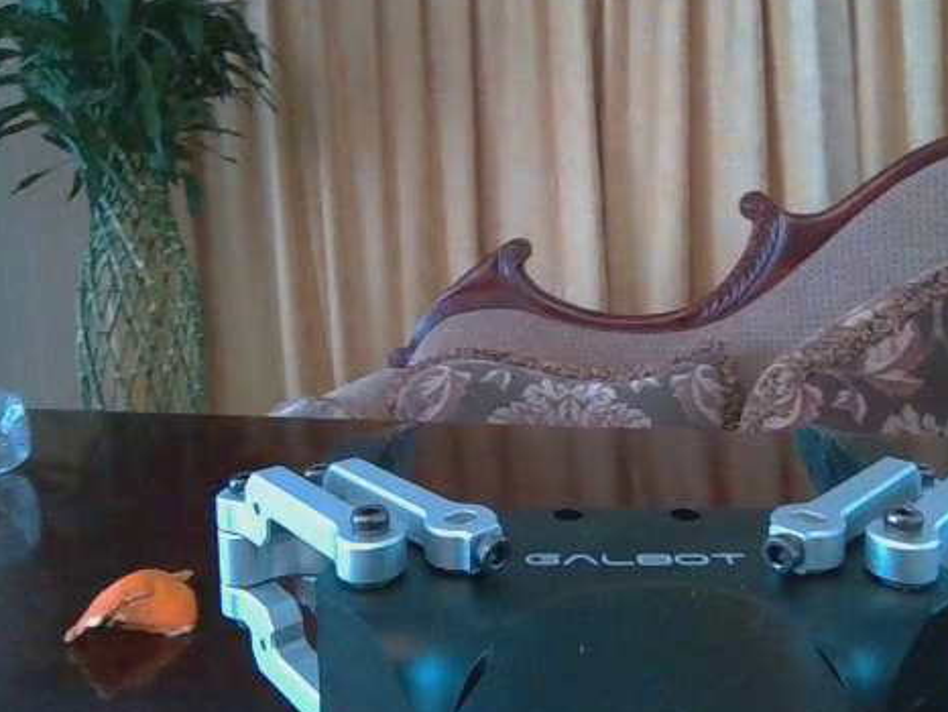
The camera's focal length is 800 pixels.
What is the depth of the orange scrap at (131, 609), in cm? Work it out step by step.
True span ≈ 2.4 cm
Opposite edges: (130, 575), (132, 632)
Apparent span = sqrt((132 - 130)^2 + (632 - 575)^2) = 57 px
Distance = focal length * true span / apparent span = 800 * 2.4 / 57 = 33.7 cm
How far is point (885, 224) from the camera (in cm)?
160.8
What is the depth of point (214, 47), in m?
2.051
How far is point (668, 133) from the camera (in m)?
2.280
